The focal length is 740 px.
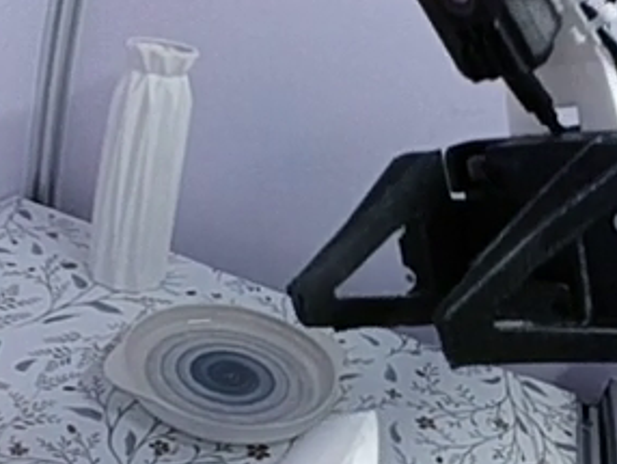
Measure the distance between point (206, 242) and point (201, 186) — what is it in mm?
67

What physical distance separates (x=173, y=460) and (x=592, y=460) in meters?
0.371

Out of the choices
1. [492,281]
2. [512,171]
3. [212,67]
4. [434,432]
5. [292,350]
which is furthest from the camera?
[212,67]

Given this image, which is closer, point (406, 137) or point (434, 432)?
point (434, 432)

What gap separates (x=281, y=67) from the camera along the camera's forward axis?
0.775 metres

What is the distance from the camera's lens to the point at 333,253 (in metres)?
0.239

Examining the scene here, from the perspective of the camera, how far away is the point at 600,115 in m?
0.229

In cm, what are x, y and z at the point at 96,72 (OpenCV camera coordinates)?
(-25.8, -19.1, 85.1)

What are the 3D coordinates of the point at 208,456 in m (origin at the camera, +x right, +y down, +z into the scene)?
(-0.078, 0.164, 0.527)

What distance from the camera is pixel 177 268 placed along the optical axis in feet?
2.614

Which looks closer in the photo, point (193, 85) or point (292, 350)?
point (292, 350)

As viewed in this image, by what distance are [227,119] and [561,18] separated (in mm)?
616

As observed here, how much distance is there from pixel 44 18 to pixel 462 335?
78.9 cm

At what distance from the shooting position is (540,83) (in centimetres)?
23.4

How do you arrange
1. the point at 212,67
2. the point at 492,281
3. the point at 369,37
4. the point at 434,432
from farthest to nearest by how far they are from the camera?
the point at 212,67 → the point at 369,37 → the point at 434,432 → the point at 492,281

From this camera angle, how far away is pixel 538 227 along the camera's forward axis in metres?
0.185

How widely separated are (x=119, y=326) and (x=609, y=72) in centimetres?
53.5

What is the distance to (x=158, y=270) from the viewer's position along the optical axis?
738 millimetres

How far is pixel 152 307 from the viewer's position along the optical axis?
0.709 m

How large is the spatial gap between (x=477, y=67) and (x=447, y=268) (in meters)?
0.074

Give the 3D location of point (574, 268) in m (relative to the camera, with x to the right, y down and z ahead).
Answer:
(0.079, 0.010, 0.208)

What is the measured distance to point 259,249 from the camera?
0.842m

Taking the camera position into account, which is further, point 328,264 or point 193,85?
point 193,85
